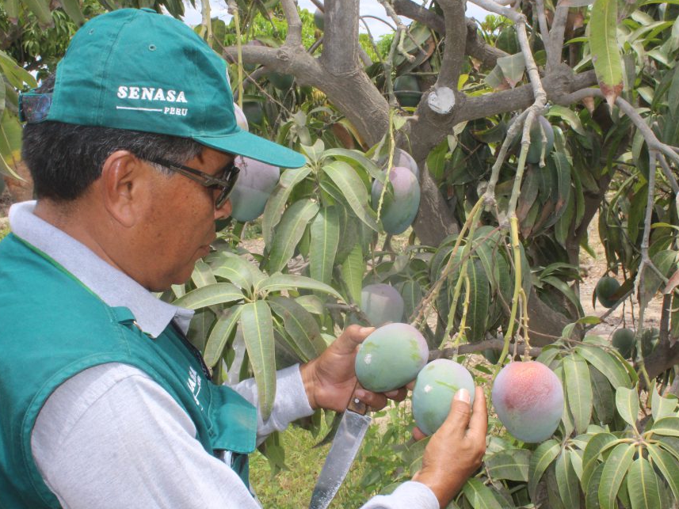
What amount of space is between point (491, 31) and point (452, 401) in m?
2.38

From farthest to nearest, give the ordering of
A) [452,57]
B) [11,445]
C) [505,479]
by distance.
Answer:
[452,57]
[505,479]
[11,445]

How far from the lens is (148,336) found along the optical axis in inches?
35.3

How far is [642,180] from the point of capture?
1.91 meters

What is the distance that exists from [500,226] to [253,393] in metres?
0.46

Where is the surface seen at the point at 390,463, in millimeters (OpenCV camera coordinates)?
(159, 646, 2492)

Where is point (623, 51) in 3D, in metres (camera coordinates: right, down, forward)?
(0.58, -0.41, 1.65)

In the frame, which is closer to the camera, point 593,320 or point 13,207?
point 13,207

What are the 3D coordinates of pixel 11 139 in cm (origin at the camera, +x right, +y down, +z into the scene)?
(-60, -21, 148)

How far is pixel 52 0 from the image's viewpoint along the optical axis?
2024mm

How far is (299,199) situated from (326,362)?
0.91 ft

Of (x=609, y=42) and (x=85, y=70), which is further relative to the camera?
(x=609, y=42)

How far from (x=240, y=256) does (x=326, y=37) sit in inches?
20.3

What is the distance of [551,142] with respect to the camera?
168cm

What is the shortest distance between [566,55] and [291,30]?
0.86 m

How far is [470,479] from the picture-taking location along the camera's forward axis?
3.50 ft

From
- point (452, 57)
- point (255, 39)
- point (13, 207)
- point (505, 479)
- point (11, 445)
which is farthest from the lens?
point (255, 39)

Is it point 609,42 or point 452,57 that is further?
point 452,57

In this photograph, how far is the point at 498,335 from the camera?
1812 mm

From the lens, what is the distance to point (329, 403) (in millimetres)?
1269

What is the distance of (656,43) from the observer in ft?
6.21

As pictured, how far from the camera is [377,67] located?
6.86 ft

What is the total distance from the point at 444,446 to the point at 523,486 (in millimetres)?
309
